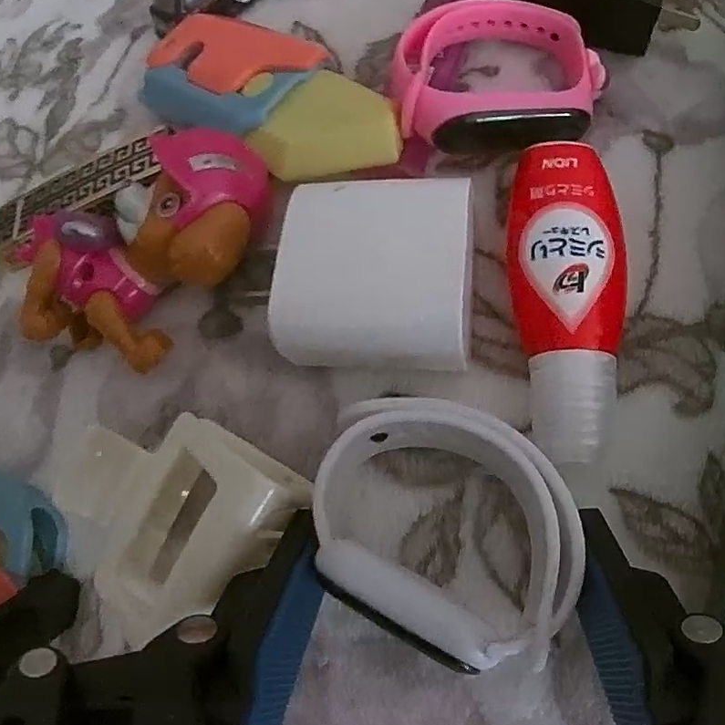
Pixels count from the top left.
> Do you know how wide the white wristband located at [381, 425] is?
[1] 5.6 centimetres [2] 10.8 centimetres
[1]
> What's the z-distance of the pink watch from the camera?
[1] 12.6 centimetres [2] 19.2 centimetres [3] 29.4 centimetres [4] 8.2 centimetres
[1]
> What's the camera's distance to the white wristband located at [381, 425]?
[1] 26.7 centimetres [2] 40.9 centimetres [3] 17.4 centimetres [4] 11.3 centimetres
[4]
